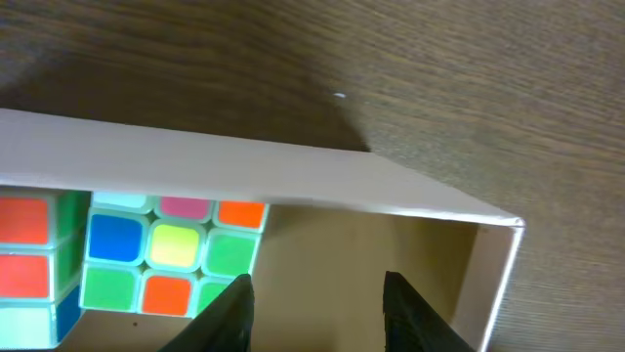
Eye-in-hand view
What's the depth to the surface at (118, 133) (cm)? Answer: About 11.8 centimetres from the camera.
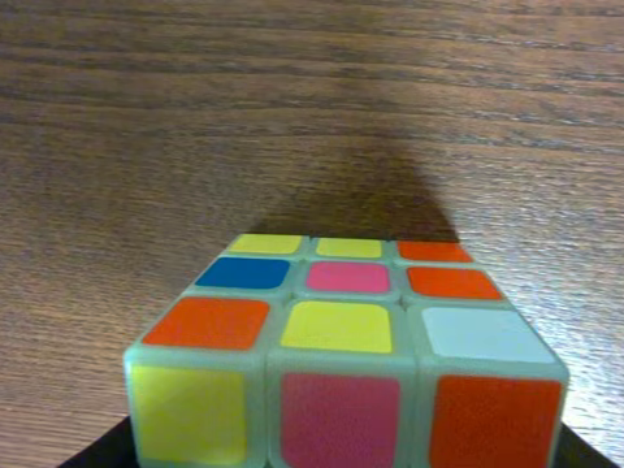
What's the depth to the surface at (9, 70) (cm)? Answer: About 10.5 centimetres from the camera.
